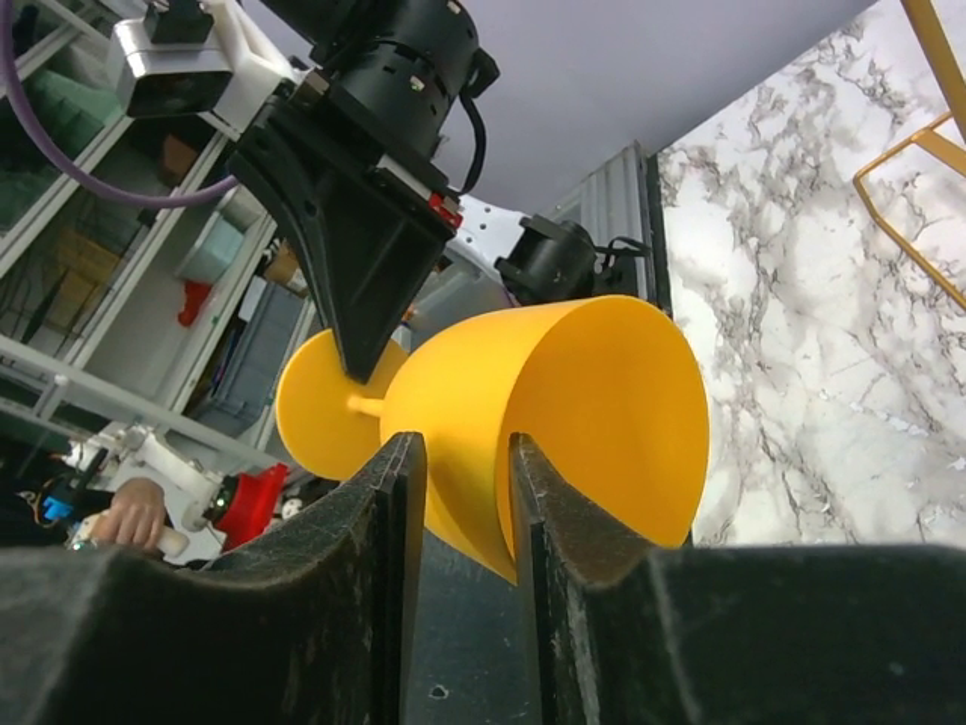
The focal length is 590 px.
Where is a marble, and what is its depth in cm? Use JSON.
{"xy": [826, 343], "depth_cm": 44.2}
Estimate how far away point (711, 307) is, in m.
0.547
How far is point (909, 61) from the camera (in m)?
0.510
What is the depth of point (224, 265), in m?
2.454
